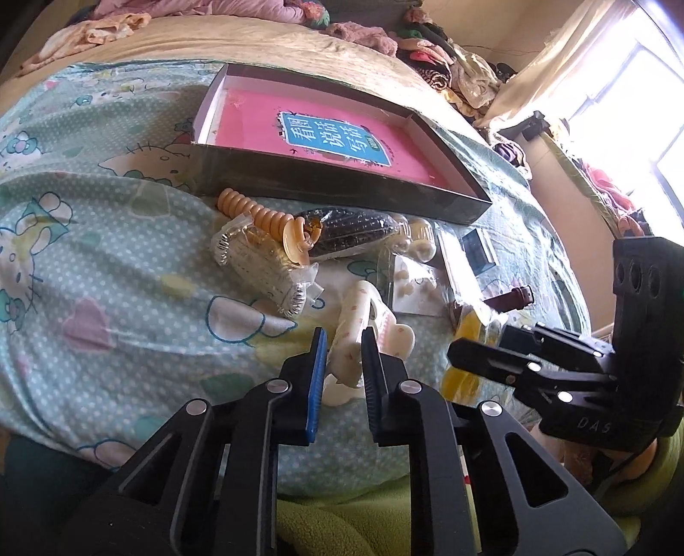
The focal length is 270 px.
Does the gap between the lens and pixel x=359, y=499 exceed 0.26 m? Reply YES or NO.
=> NO
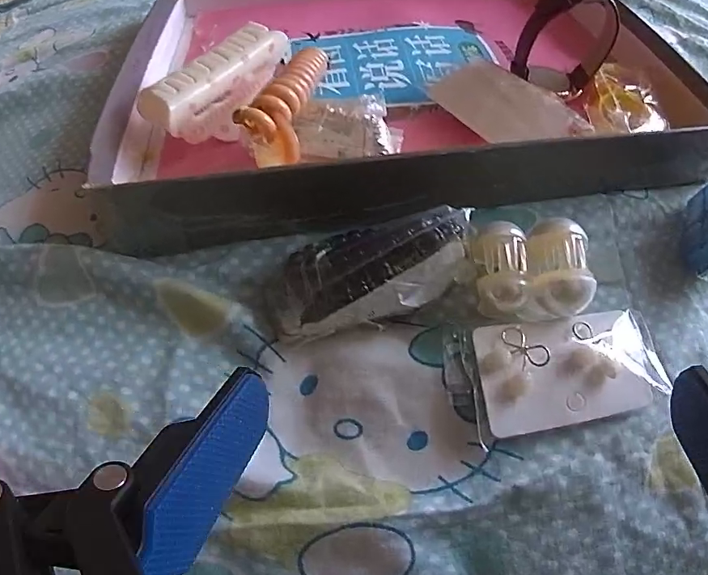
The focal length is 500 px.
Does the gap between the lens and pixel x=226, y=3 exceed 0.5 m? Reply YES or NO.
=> NO
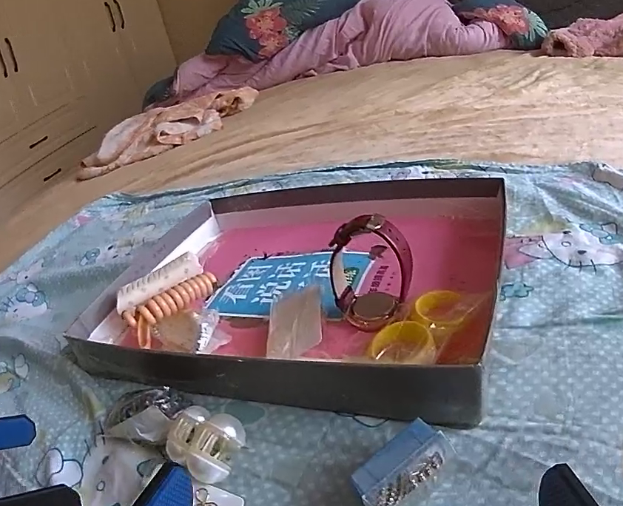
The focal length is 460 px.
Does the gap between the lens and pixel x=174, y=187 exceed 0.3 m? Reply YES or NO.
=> YES
